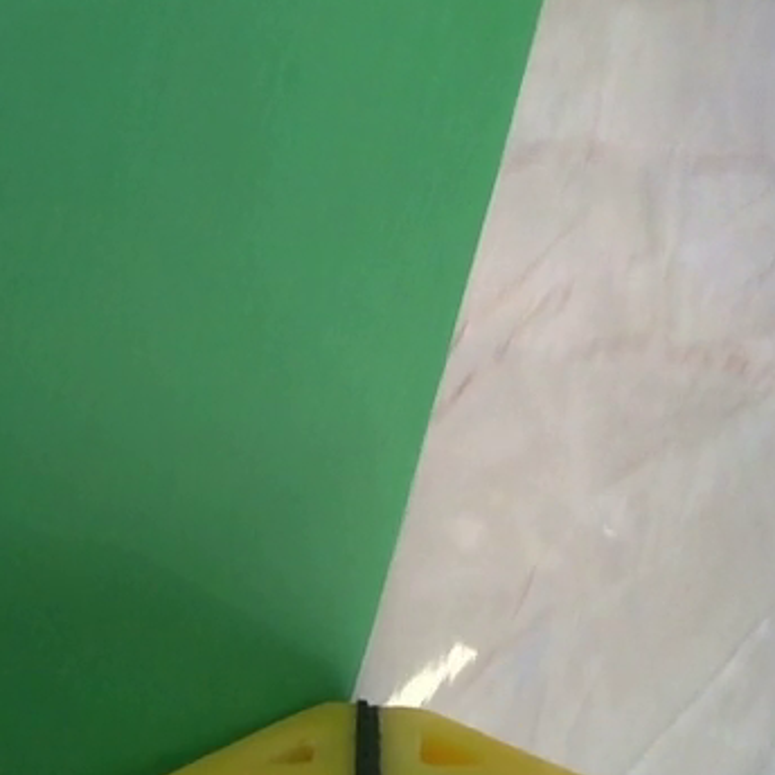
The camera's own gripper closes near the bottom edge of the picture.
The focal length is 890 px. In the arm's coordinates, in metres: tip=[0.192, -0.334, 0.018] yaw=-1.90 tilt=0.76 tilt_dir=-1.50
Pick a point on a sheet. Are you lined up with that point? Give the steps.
Sheet: at (37, 332)
Spot straight below the gripper: (351, 748)
Error right in the picture ~ -0.032 m
Error up in the picture ~ 0.046 m
Picture right, in the arm's axes = (cos(yaw), sin(yaw)) = (cos(-1.90), sin(-1.90)) = (-0.323, -0.946)
Picture up, in the arm's axes = (-sin(yaw), cos(yaw)) = (0.946, -0.323)
Move = error right * picture right + error up * picture up = -0.032 * (-0.323, -0.946) + 0.046 * (0.946, -0.323) = (0.054, 0.015) m
Target = tip + move = (0.192, -0.334) + (0.054, 0.015) = (0.246, -0.319) m
Distance to move = sqrt(0.054**2 + 0.015**2) = 0.056 m
Lined up (within 0.02 m)? 0.056 >= 0.02, so no
